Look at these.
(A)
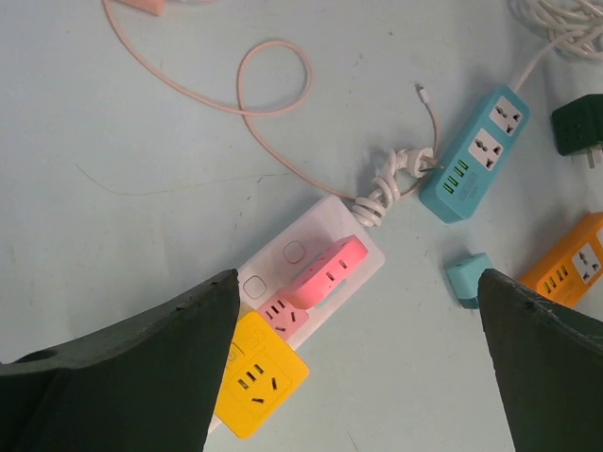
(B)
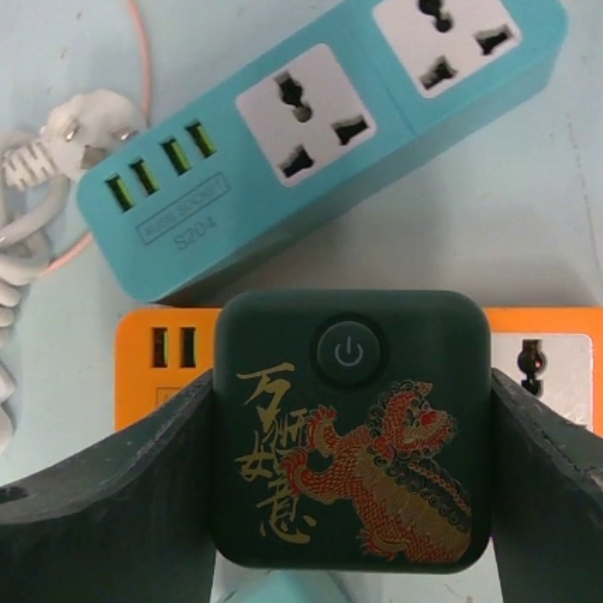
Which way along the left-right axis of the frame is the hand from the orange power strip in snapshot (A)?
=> Left.
